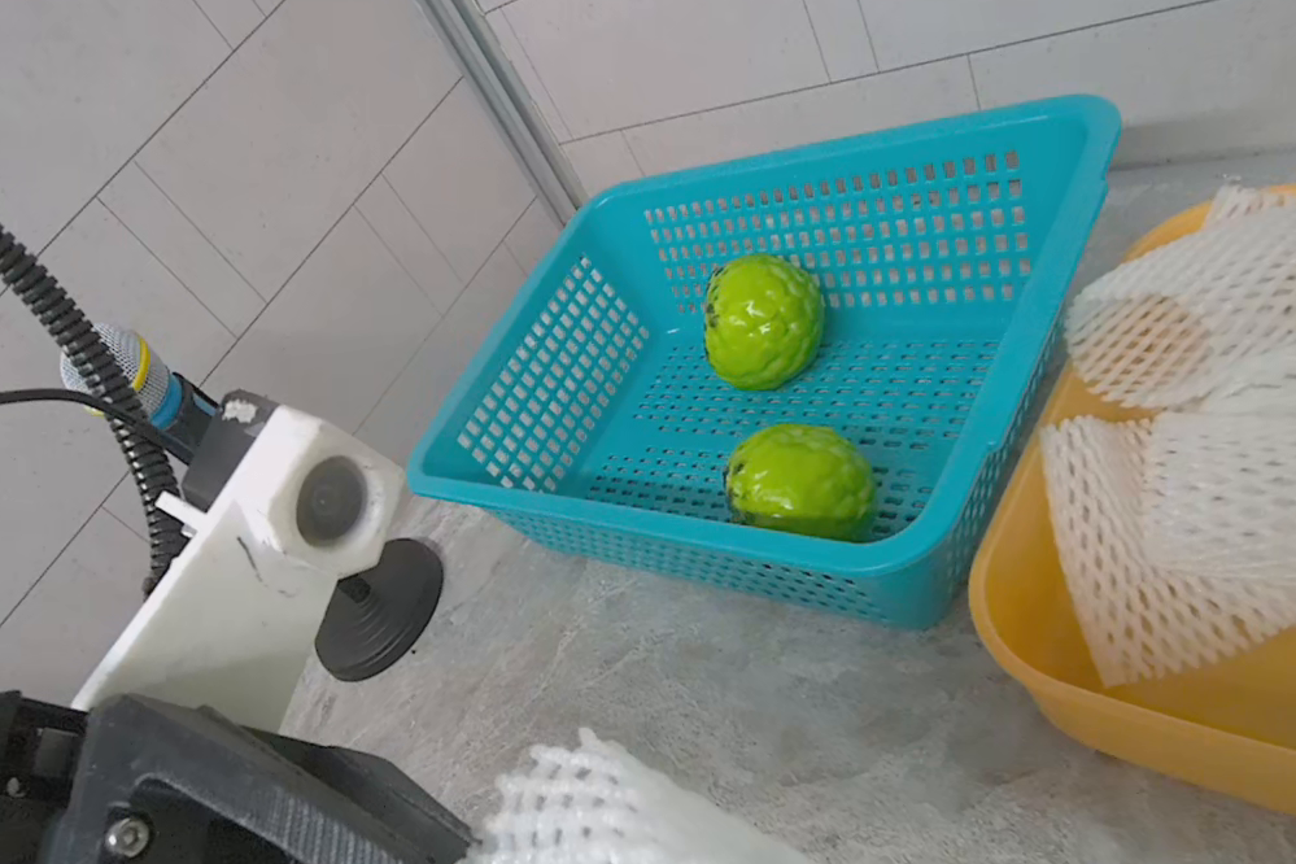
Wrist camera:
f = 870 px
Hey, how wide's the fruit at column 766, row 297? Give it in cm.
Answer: Approximately 7.0 centimeters.
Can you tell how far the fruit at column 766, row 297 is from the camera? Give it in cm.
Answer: Approximately 52.3 centimeters.
